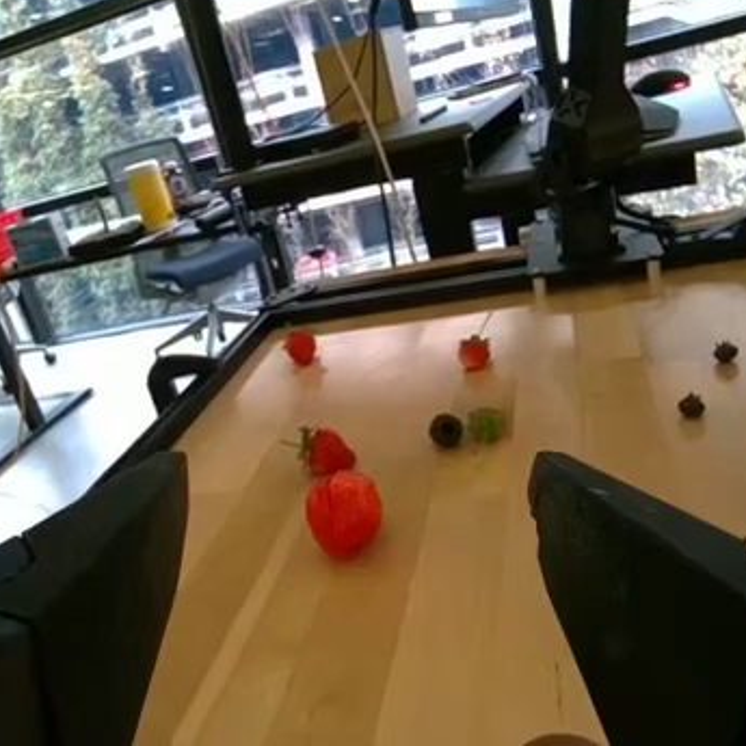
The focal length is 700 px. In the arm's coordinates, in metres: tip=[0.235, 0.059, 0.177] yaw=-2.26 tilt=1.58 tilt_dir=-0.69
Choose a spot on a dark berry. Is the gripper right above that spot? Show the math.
Dark berry: pixel (446, 429)
Going straight down, the gripper lands: below the image
Gap right in the image ≈ 0.051 m
Gap up in the image ≈ 0.361 m
Image right, in the arm's axes = (cos(yaw), sin(yaw)) = (cos(-2.26), sin(-2.26)) = (-0.636, -0.772)
Image up, in the arm's axes = (-sin(yaw), cos(yaw)) = (0.772, -0.636)
Move = gap right × image right + gap up × image up = 0.051 × (-0.636, -0.772) + 0.361 × (0.772, -0.636) = (0.246, -0.269) m
New position = tip + move = (0.235, 0.059) + (0.246, -0.269) = (0.481, -0.210) m
Length of the move = √(0.246² + (-0.269)²) = 0.365 m
Lined up (within 0.02 m)? 0.365 ≥ 0.02, so no
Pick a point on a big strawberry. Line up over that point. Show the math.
Big strawberry: pixel (325, 453)
Going straight down, the gripper lands: below the image
Gap right in the image ≈ -0.037 m
Gap up in the image ≈ 0.349 m
Image right, in the arm's axes = (cos(yaw), sin(yaw)) = (cos(-2.26), sin(-2.26)) = (-0.636, -0.772)
Image up, in the arm's axes = (-sin(yaw), cos(yaw)) = (0.772, -0.636)
Move = gap right × image right + gap up × image up = -0.037 × (-0.636, -0.772) + 0.349 × (0.772, -0.636) = (0.293, -0.193) m
New position = tip + move = (0.235, 0.059) + (0.293, -0.193) = (0.528, -0.134) m
Length of the move = √(0.293² + (-0.193)²) = 0.351 m
Lined up to begin with (within 0.02 m)? 0.351 ≥ 0.02, so no
